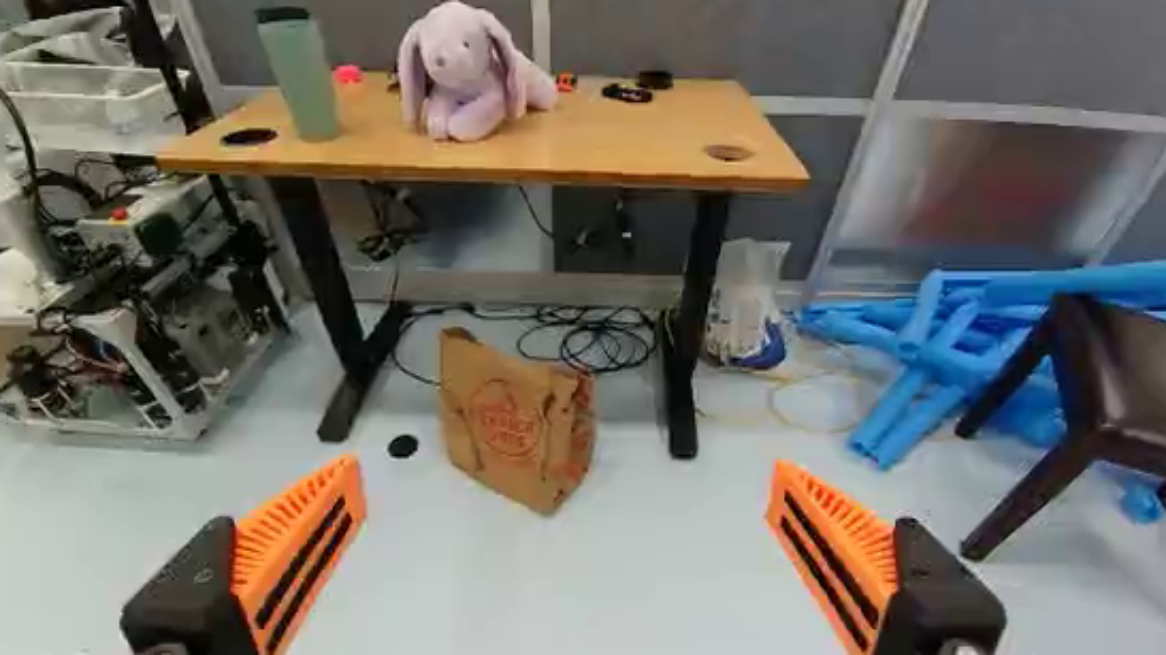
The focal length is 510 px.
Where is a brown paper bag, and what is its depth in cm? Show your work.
Position in the image: (519, 434)
Edges: (437, 399), (590, 452)
Size in pixels = √((590 − 437)² + (452 − 399)²) = 162 px
Physical size ≈ 36.4 cm
Depth = focal length × physical size ÷ size in pixels = 510 × 36.4 ÷ 162 = 114.6 cm
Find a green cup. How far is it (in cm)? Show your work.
Position in the image: (299, 71)
Edges: (275, 79), (328, 64)
Size in pixels = √((328 − 275)² + (79 − 64)²) = 55 px
Physical size ≈ 8.5 cm
Depth = focal length × physical size ÷ size in pixels = 510 × 8.5 ÷ 55 = 78.8 cm
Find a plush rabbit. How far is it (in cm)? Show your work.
Position in the image: (467, 71)
Edges: (402, 99), (514, 47)
Size in pixels = √((514 − 402)² + (99 − 47)²) = 123 px
Physical size ≈ 20.4 cm
Depth = focal length × physical size ÷ size in pixels = 510 × 20.4 ÷ 123 = 84.6 cm
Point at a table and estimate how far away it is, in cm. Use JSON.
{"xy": [621, 154], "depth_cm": 84.2}
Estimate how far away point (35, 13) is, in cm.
239.4
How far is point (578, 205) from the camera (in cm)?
149.1
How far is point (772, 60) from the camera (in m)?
1.23
